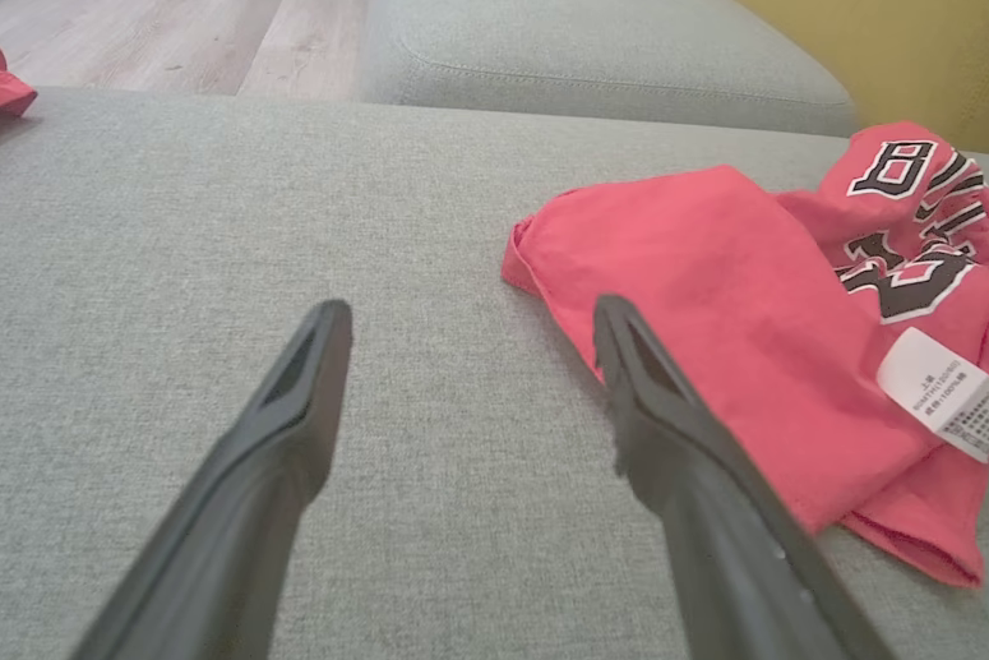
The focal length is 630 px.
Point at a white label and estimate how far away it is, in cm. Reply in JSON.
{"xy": [960, 402], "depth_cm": 20.0}
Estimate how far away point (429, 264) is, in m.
0.28
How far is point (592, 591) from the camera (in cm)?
18.1
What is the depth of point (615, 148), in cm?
40.9
